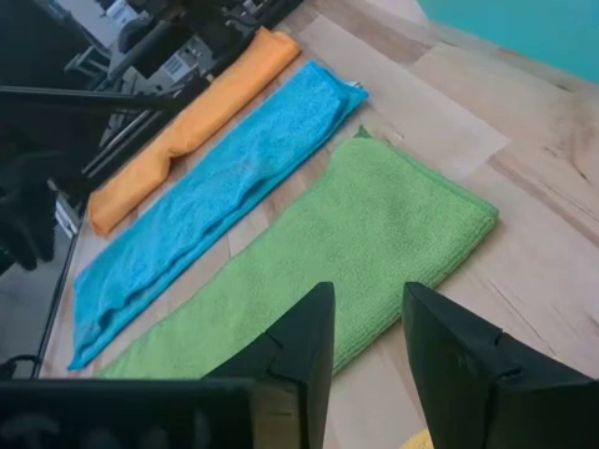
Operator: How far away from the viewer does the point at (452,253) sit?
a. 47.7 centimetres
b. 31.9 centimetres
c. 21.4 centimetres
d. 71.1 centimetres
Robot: c
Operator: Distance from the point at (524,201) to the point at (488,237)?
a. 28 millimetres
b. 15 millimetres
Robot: a
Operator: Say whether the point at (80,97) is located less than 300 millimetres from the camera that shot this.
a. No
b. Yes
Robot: a
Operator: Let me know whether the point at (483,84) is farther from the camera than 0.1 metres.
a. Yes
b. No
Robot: a
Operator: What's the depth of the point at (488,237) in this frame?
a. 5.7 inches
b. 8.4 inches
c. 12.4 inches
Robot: b
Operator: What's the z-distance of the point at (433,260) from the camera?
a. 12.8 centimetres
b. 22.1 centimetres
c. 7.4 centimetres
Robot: b
